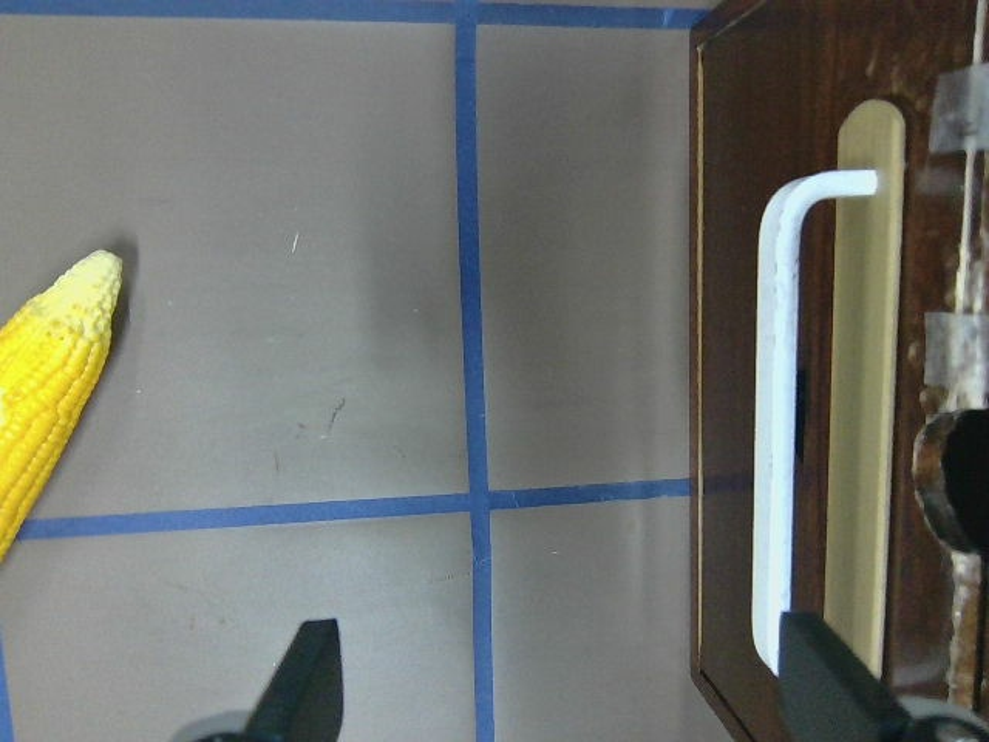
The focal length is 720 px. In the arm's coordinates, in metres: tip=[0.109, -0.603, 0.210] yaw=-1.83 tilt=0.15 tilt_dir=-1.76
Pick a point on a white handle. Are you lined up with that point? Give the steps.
White handle: at (788, 207)
Spot straight below the gripper: (466, 444)
Gap right in the picture ≈ 0.083 m
Gap up in the picture ≈ 0.098 m
Picture right, in the arm's axes = (cos(yaw), sin(yaw)) = (cos(-1.83), sin(-1.83)) = (-0.256, -0.967)
Picture up, in the arm's axes = (-sin(yaw), cos(yaw)) = (0.967, -0.256)
Move = gap right · picture right + gap up · picture up = 0.083 · (-0.256, -0.967) + 0.098 · (0.967, -0.256) = (0.074, -0.105) m
Goal = tip + move = (0.109, -0.603) + (0.074, -0.105) = (0.183, -0.708) m
Length of the move = √(0.074² + (-0.105)²) = 0.128 m
Lined up (within 0.02 m)? 0.128 ≥ 0.02, so no
